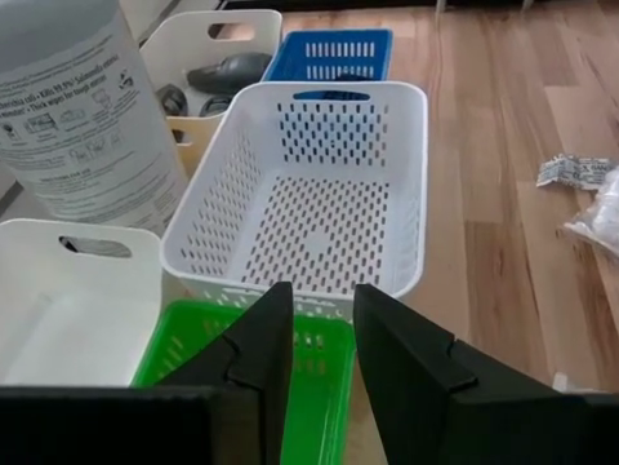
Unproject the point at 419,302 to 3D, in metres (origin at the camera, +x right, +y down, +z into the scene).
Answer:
(0.078, 0.050, 0.302)

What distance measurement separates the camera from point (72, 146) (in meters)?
0.228

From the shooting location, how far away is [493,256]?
32.2 centimetres

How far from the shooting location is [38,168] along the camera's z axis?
0.233 m

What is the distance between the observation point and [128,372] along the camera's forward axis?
27.9 centimetres

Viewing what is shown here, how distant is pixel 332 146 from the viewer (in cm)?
38.0

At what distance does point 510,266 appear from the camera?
0.315 metres

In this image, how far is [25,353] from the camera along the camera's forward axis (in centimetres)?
29.4

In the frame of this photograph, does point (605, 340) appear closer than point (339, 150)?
Yes

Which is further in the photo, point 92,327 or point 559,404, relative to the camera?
point 92,327

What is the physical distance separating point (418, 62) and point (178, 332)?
1.400 feet

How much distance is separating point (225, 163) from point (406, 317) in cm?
25.7

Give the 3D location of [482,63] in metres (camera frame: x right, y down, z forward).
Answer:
(0.200, -0.195, 0.493)

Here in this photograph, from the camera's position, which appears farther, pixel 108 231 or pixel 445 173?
pixel 445 173

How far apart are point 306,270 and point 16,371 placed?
22.3 cm

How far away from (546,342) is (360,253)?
13.7cm

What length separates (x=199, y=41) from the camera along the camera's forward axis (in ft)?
1.625

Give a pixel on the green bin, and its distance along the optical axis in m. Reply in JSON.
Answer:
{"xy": [316, 398], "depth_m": 0.261}
